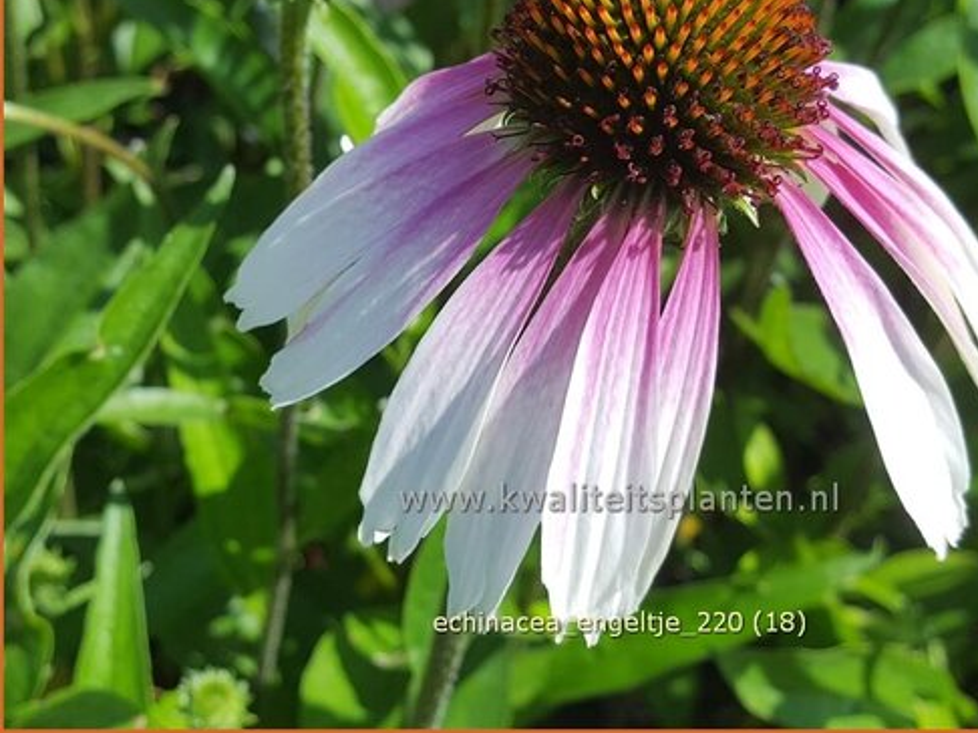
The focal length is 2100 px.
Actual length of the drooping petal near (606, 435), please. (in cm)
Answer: 4.2 centimeters
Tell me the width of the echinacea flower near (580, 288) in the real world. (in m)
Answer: 0.073 meters
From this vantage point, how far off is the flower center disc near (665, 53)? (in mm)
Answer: 228 millimeters
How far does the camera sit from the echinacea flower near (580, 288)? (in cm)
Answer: 22.1 centimeters
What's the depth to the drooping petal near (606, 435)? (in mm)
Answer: 207 millimeters
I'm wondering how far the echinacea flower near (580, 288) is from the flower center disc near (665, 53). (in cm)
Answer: 2.8 centimeters
